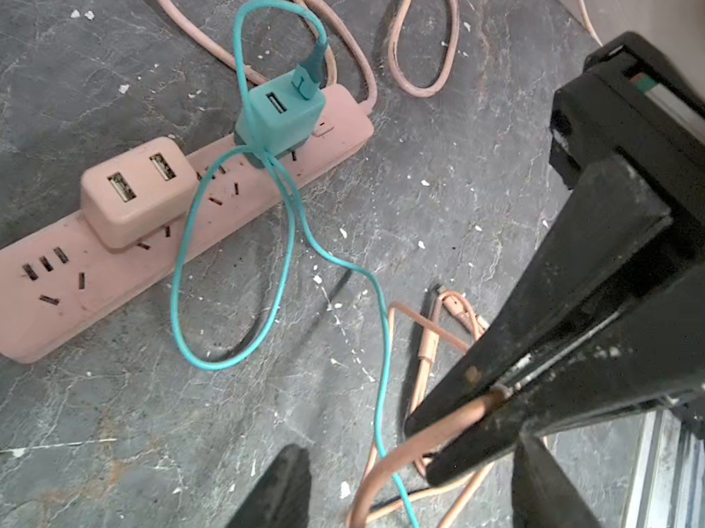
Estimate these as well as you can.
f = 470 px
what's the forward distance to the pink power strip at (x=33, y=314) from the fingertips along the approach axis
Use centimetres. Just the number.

9.9

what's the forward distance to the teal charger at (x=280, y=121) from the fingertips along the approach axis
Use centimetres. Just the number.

17.6

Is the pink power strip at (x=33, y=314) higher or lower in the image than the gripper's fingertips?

higher

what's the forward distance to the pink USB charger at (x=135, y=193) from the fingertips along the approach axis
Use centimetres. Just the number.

11.8

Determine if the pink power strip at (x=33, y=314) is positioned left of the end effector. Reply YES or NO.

YES

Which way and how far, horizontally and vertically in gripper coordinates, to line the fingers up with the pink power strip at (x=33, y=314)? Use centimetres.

left: 16.4 / down: 4.2

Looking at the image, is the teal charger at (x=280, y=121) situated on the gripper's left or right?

left

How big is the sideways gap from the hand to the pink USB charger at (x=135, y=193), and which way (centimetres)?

left: 11.7

